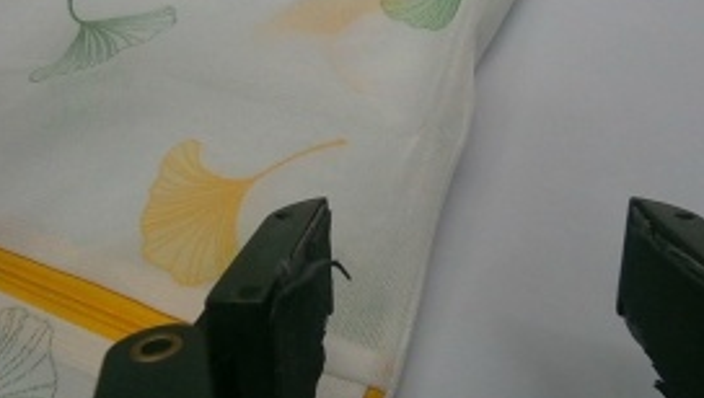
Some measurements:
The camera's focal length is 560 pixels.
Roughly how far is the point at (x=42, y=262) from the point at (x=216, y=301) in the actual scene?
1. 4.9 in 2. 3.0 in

1

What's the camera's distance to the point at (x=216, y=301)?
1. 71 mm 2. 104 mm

1

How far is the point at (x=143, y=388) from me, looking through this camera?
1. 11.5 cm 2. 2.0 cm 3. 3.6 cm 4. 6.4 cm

4

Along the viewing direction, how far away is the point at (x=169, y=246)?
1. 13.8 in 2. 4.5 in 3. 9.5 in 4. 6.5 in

4

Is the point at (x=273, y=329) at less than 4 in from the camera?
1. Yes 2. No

1

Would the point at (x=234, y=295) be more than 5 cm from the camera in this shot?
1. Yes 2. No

1

